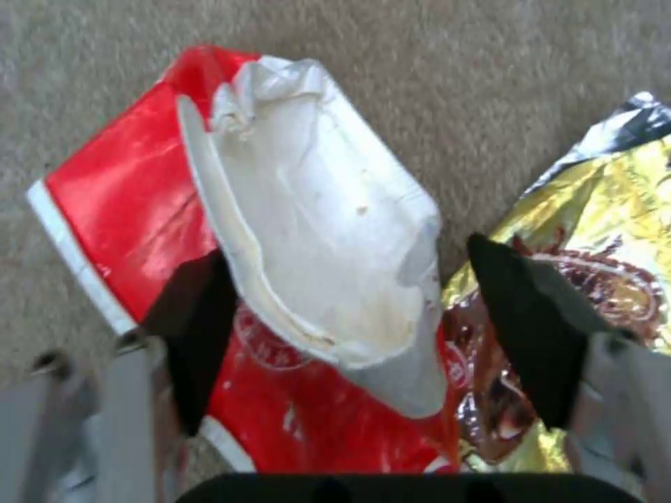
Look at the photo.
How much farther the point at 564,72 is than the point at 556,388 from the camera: 54 mm.
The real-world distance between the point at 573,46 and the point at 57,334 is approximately 232 mm.
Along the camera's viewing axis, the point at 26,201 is 131 mm out.
